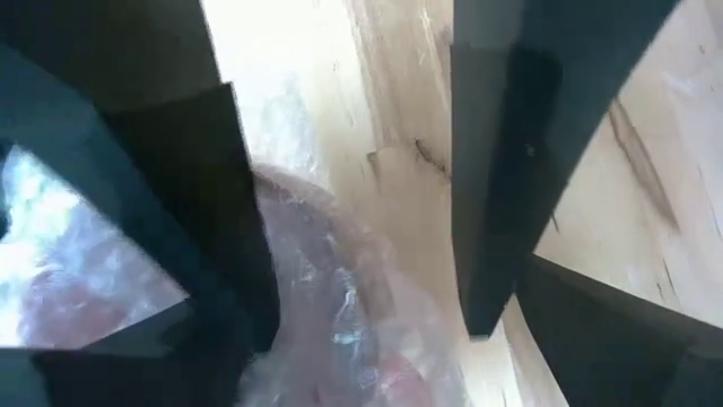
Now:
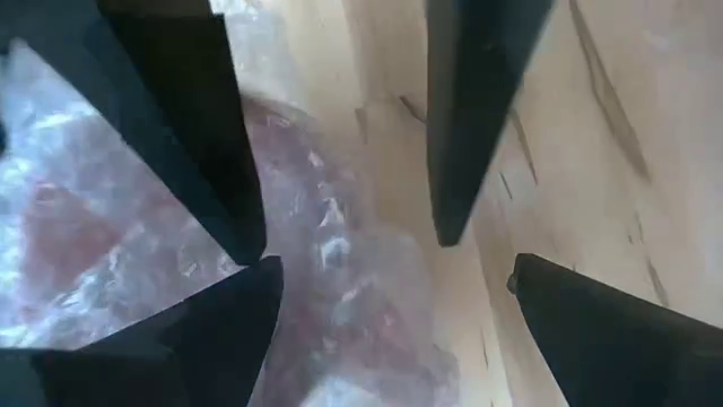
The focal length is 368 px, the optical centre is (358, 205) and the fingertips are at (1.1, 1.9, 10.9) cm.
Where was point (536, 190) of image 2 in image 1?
[558, 240]
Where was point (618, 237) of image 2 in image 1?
[646, 283]
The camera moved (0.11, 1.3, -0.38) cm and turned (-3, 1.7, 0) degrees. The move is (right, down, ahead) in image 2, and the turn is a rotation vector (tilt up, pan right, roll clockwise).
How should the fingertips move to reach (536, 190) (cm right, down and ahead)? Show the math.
Match in image 1: (558, 240)
Lens distortion: small
Corrected for the turn = (558, 240) rotated by (3, -1.7, 0) degrees = (543, 220)
Shift in y = 220 − 190 = 30 px
Pixels from centre = 220 − 205 = 15 px
Depth = (focal length × move down − pixels from centre × move ahead) / shift = (368 × 1.3 − 15 × (-0.38)) / 30 = (478.4 − (-5.7)) / 30 = 484.1 / 30 = 16.1 cm
Right of the camera = (x − centre x) × depth / focal length = (536 − 358) × 16.1 / 368 = 7.8 cm
Down from the camera = (y − centre y) × depth / focal length = (190 − 205) × 16.1 / 368 = -0.7 cm
From the fingertips = (right, down, depth) − fingertips = (7.8, -0.7, 16.1) − (1.1, 1.9, 10.9) = (6.7, -2.6, 5.2) cm
Is that point where the fingertips would close? no
